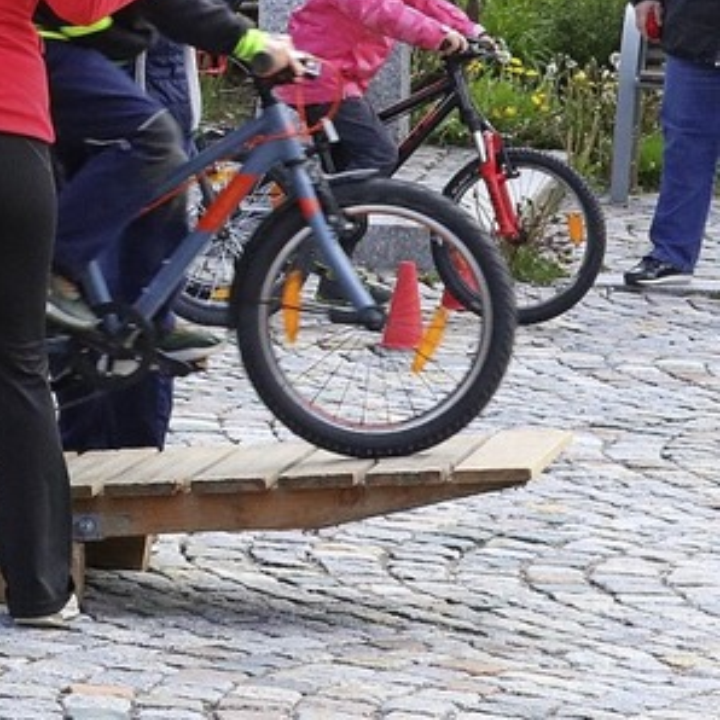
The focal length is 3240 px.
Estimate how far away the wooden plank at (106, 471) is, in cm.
677.7
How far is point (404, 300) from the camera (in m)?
7.137
